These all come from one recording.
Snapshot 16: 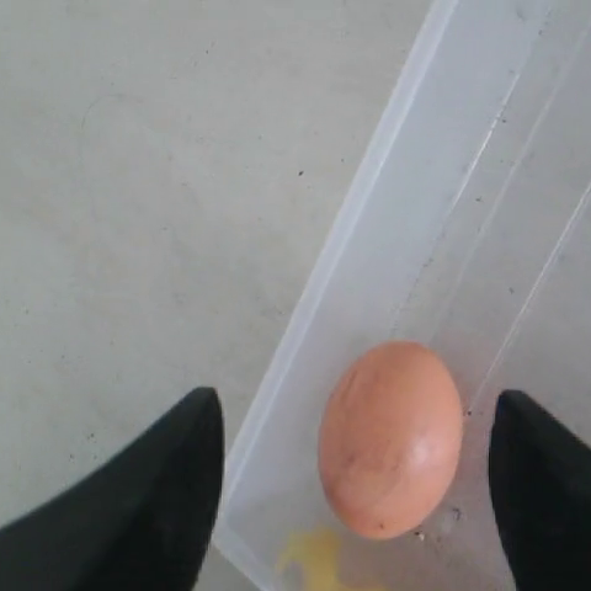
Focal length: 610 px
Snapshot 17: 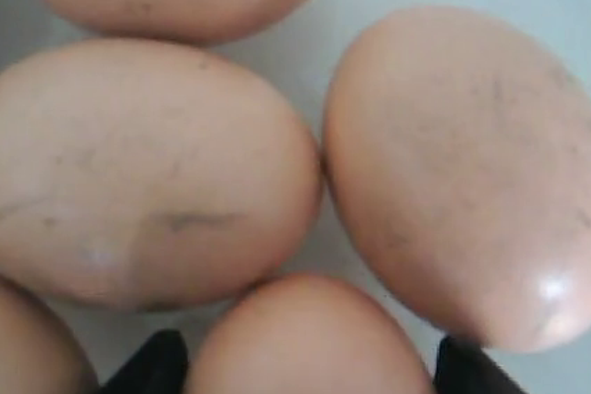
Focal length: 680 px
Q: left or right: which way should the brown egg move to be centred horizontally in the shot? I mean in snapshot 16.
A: left
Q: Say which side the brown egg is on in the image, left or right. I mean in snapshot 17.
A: right
